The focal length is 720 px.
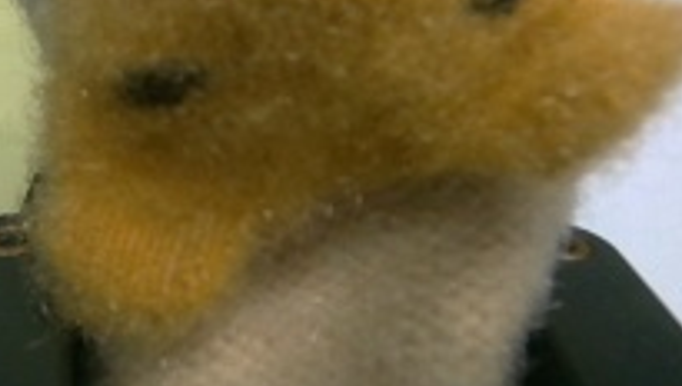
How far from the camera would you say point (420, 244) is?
0.065m

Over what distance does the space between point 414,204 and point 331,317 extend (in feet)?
0.041

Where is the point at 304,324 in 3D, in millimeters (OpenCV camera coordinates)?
(-4, 12, 66)

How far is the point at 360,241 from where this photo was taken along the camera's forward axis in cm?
6.5

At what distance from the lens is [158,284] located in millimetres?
62

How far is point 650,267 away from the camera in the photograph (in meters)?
0.267

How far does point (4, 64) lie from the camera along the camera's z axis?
0.806 feet

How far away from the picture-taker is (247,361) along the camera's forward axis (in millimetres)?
66

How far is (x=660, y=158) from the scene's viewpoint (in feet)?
0.929

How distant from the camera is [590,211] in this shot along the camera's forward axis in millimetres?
270

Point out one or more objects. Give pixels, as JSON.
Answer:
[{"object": "fuzzy glove", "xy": [324, 114]}]

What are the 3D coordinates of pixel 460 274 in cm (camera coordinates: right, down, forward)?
(1.0, 0.7, 6.6)

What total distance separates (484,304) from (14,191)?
203 millimetres
